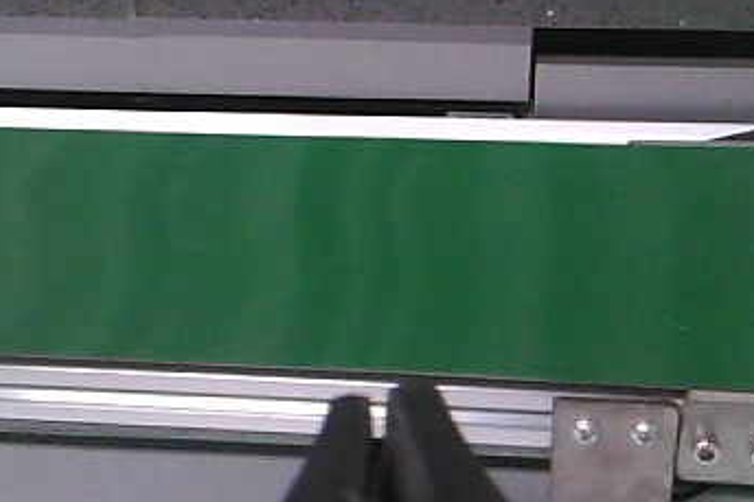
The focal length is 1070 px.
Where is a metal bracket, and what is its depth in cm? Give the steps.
Pixel: (612, 446)
Opposite edges: (551, 490), (669, 496)
Size in pixels = sqrt((669 - 551)^2 + (496 - 490)^2) = 118 px
Physical size: about 3.2 cm
Distance from the camera = focal length * physical size / size in pixels = 1070 * 3.2 / 118 = 29.0 cm
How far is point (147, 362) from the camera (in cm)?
30.5
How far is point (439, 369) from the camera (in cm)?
29.6
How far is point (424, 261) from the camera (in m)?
0.344
